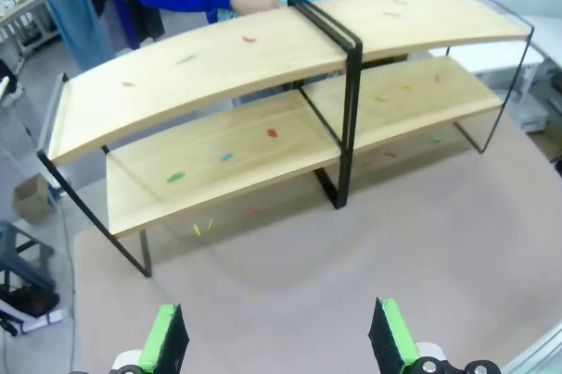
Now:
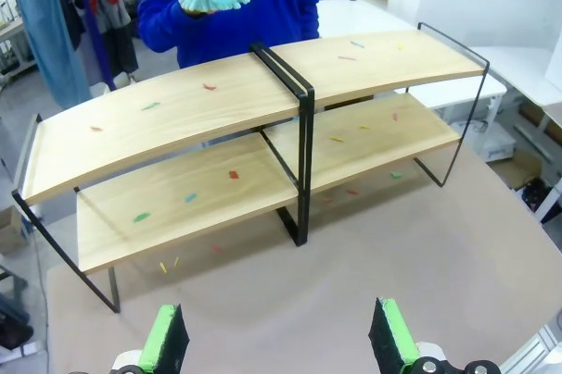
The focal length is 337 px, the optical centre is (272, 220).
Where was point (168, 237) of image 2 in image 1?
[204, 197]
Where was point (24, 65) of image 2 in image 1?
[46, 36]
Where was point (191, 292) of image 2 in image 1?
[225, 255]
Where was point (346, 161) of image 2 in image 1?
[389, 121]
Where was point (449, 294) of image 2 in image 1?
[489, 265]
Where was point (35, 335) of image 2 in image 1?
[62, 302]
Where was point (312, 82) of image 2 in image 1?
[358, 36]
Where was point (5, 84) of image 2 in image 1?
[27, 56]
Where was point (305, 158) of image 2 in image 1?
[350, 115]
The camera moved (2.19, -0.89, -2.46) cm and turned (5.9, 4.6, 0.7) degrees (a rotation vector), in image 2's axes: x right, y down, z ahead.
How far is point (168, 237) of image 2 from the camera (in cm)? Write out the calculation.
Match in image 1: (204, 197)
Lens distortion: small
Corrected for the turn = (204, 197) rotated by (-5.9, -4.6, -0.7) degrees = (175, 233)
Disparity in x = 175 - 168 = 7 px, too small to triangulate
Estimated depth: about 52.8 cm
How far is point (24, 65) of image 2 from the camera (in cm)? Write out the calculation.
Match in image 1: (46, 36)
Lens distortion: too large to triangulate
Estimated depth: about 352.1 cm
